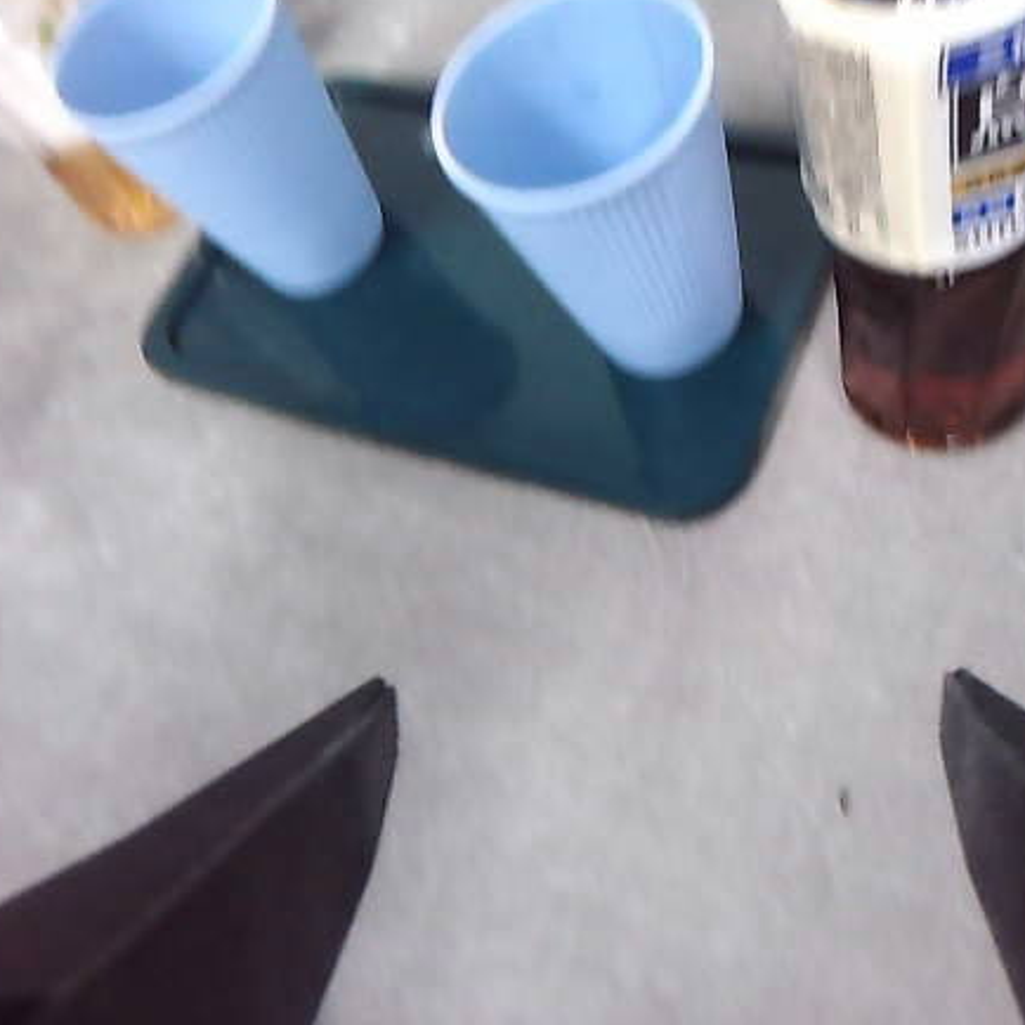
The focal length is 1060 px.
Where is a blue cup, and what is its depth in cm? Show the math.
Location: (185, 69)
Edges: (132, 171), (320, 82)
Size in pixels = √((320 - 132)² + (171 - 82)²) = 208 px
Real size ≈ 6.9 cm
Distance = focal length × real size / size in pixels = 1060 × 6.9 / 208 = 35.2 cm
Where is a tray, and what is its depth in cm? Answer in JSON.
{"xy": [442, 353], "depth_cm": 40.4}
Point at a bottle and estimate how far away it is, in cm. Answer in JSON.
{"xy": [931, 3], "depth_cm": 20.7}
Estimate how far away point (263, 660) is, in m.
0.369
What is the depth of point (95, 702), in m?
0.378
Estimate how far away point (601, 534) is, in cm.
35.8
